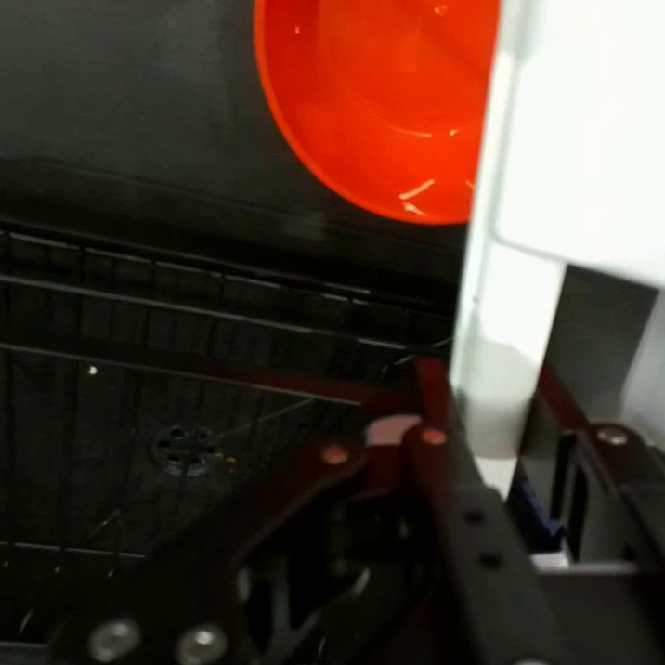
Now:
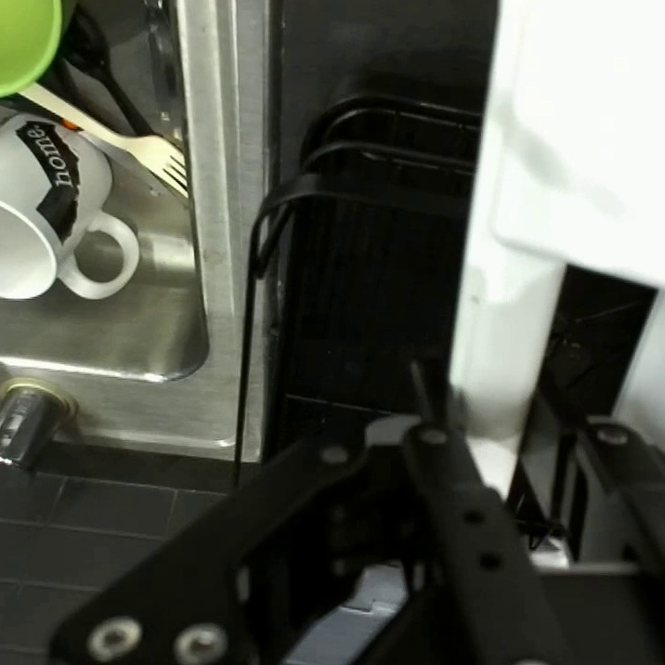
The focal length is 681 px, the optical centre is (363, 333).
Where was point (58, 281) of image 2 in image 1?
out of view
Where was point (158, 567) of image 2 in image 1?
on the gripper
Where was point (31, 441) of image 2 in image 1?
out of view
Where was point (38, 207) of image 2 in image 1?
out of view
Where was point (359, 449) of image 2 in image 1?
on the gripper
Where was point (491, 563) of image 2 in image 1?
on the gripper
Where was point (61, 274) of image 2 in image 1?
out of view
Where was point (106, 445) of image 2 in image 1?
out of view
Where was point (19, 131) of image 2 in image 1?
out of view
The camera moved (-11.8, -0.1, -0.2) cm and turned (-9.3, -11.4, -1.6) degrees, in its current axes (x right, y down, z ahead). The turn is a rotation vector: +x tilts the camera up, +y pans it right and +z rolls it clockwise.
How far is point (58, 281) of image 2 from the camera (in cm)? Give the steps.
In image 1: out of view, so can't triangulate
Depth by eye ≈ 53.1 cm
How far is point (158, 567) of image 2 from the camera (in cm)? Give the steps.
In image 1: it moves with the camera, so can't triangulate
Depth by eye ≈ 9.1 cm
